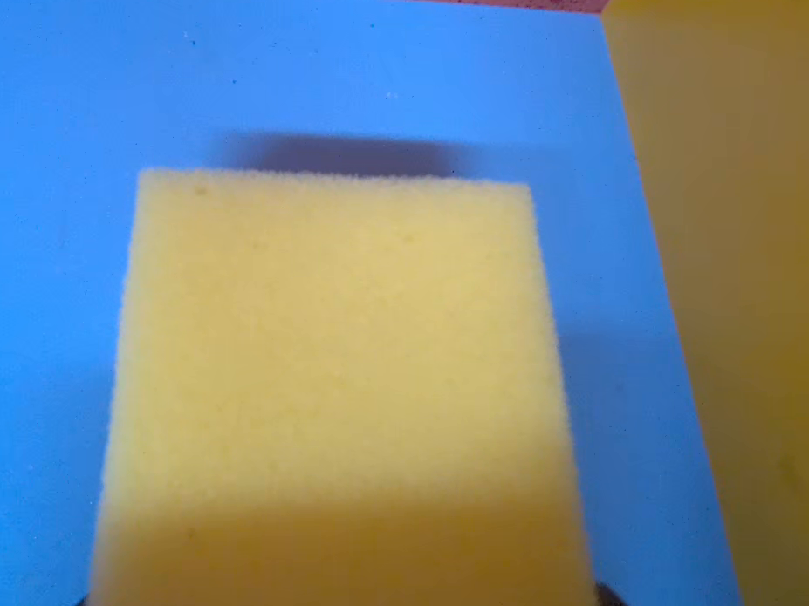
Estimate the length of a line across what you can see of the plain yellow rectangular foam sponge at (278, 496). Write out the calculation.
Real size ≈ 6.5 cm
Opposite edges: (103, 497), (578, 496)
Size in the image = √((578 − 103)² + (497 − 496)²) = 475 px
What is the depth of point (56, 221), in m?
0.129
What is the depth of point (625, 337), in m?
0.130
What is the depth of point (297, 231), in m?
0.097
